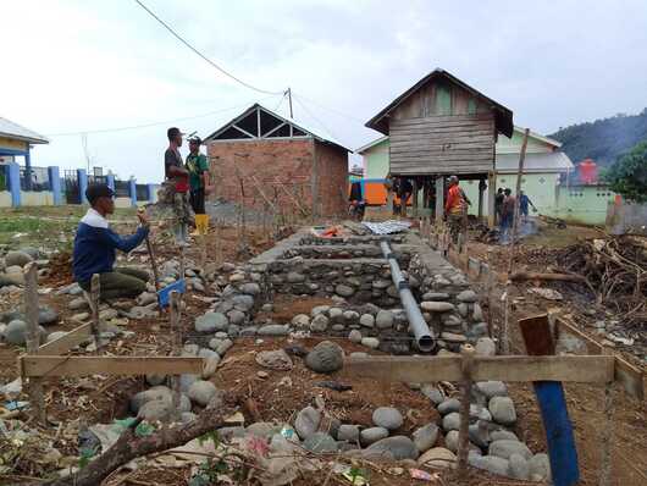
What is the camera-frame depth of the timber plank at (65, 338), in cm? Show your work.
Edge pixels: (37, 353), (92, 329)
Physical size across the view ≈ 39.7 cm
Size in pixels = √((92 - 37)² + (353 - 329)²) = 60 px
Focal length ≈ 490 px
Depth = focal length · physical size / size in pixels = 490 · 39.7 / 60 = 324.2 cm
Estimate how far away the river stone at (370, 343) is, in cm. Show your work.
Edge pixels: (360, 341), (380, 343)
Physical size across the view ≈ 21.3 cm
Size in pixels = √((380 - 360)² + (343 - 341)²) = 20 px
Depth = focal length · physical size / size in pixels = 490 · 21.3 / 20 = 521.9 cm
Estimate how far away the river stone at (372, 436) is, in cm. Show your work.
Edge pixels: (360, 441), (387, 429)
Physical size across the view ≈ 20.7 cm
Size in pixels = √((387 - 360)² + (441 - 429)²) = 30 px
Depth = focal length · physical size / size in pixels = 490 · 20.7 / 30 = 338.1 cm
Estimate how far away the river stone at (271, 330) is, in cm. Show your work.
Edge pixels: (256, 330), (289, 330)
Physical size across the view ≈ 34.3 cm
Size in pixels = 289 - 256 = 33 px
Depth = focal length · physical size / size in pixels = 490 · 34.3 / 33 = 509.3 cm
